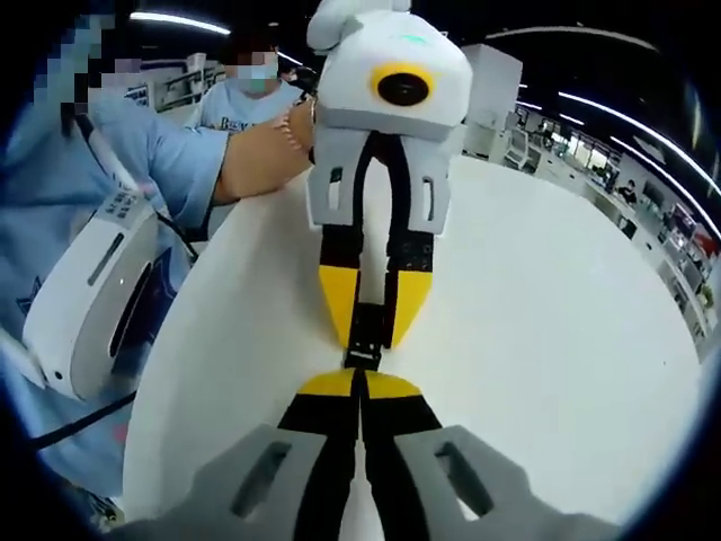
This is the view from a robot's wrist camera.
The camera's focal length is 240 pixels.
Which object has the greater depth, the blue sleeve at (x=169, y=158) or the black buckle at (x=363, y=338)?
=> blue sleeve
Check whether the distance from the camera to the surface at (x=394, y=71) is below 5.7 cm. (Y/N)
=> N.
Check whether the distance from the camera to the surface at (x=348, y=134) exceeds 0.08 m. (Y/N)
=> Y.
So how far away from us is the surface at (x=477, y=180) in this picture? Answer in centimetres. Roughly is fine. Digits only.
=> 44
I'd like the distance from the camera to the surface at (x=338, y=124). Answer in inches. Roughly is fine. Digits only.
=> 5
